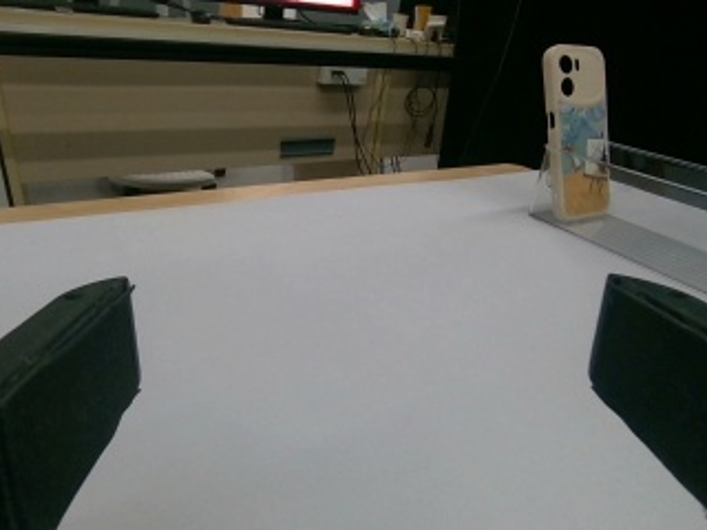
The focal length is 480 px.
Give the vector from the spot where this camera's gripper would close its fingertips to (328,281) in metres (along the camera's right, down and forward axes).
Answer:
(-0.018, 0.004, 0.225)

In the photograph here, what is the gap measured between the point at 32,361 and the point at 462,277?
333 millimetres

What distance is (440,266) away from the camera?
38.2 cm

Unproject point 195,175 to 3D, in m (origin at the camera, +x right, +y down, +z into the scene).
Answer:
(-0.686, -0.388, 2.025)

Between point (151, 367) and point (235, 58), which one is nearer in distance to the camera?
point (151, 367)

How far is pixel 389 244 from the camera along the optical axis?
40.9cm

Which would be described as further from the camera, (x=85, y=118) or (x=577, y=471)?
(x=85, y=118)

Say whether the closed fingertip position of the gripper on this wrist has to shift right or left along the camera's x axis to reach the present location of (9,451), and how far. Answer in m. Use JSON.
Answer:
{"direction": "left", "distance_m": 0.040}

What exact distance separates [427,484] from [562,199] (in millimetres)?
368

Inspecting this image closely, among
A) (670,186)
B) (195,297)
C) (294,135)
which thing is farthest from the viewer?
(294,135)

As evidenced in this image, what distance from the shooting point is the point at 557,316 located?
0.331m

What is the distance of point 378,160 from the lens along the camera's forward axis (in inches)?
72.82

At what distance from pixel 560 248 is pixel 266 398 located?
1.048ft

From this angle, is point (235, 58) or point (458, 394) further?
point (235, 58)

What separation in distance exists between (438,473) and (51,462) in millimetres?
171

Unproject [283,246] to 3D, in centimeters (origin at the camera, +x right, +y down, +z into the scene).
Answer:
(-5.7, -1.5, 38.2)

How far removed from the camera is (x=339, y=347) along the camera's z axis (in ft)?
0.889

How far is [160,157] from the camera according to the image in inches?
55.52

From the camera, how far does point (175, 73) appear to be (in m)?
1.320

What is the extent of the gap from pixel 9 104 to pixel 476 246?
1.273m

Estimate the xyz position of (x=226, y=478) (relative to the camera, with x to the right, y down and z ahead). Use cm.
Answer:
(-5.0, 8.4, 18.5)

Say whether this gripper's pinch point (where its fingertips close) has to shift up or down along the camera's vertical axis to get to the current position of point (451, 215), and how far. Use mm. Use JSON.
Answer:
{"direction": "up", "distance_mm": 57}

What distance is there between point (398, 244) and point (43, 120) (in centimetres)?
122.0

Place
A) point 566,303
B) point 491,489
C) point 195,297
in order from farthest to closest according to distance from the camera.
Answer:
point 566,303, point 195,297, point 491,489

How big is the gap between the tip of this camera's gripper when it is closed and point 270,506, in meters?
0.109

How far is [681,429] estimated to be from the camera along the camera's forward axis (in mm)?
80

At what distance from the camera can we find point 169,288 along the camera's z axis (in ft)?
1.001
